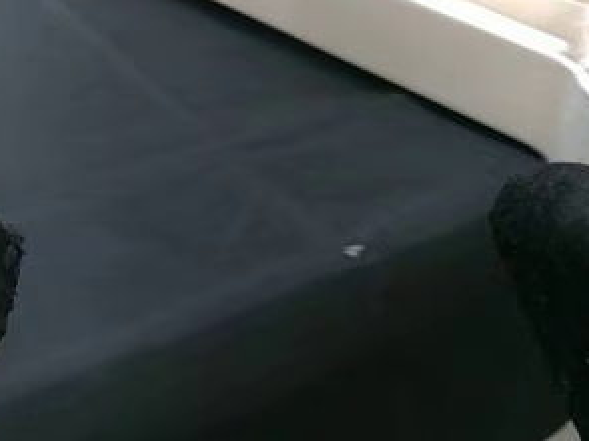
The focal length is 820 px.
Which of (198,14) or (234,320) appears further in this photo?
(198,14)

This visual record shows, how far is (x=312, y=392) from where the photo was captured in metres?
0.201

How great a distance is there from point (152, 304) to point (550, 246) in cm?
12.4

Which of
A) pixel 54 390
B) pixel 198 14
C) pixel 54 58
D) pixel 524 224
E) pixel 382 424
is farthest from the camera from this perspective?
pixel 198 14

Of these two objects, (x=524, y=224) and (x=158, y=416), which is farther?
(x=158, y=416)

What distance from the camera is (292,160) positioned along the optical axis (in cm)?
26.1

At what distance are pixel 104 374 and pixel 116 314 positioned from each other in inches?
0.76

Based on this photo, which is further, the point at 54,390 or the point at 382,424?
the point at 382,424

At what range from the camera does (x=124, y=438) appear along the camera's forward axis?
168 mm

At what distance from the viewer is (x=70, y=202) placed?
0.227 m

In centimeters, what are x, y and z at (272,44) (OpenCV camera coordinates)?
(-0.9, -7.4, 33.4)

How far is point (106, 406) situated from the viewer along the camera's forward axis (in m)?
0.171

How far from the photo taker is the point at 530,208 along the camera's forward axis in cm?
9.7

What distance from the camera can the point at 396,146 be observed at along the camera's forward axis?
0.905ft

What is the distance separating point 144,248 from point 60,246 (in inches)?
0.88

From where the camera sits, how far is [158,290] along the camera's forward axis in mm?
202

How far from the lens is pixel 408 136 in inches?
11.10

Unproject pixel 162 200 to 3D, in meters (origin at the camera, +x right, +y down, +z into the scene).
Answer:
(-0.038, -0.006, 0.234)

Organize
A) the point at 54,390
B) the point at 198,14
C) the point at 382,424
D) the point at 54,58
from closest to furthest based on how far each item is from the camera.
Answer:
the point at 54,390 → the point at 382,424 → the point at 54,58 → the point at 198,14

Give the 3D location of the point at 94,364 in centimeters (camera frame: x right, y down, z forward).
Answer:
(-4.5, 3.2, 18.0)

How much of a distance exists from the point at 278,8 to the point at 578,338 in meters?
0.277

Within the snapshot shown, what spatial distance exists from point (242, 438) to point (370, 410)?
0.041 meters

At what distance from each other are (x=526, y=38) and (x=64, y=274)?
0.578 feet
